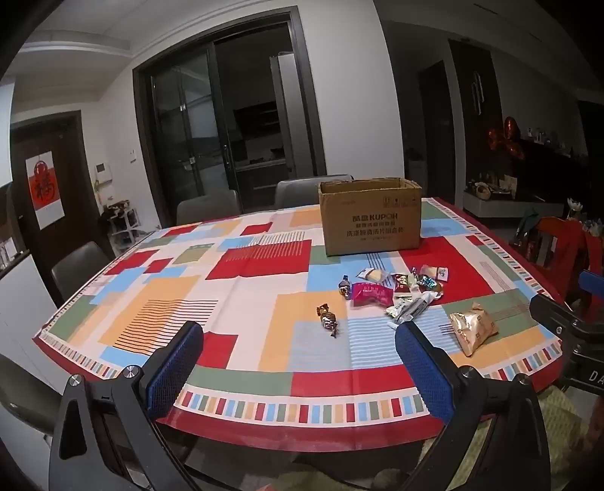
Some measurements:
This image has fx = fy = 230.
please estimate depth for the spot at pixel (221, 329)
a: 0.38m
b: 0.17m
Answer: a
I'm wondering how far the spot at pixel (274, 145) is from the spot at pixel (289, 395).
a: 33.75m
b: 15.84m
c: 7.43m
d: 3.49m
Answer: d
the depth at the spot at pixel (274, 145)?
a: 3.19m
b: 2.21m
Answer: a
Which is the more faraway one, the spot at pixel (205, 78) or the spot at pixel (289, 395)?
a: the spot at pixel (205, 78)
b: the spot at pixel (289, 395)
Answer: a
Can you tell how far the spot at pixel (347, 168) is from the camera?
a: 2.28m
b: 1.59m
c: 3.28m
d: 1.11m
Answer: b
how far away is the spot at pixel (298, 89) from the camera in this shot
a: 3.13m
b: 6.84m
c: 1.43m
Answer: c
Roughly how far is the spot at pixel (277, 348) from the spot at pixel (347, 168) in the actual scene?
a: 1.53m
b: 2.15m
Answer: a
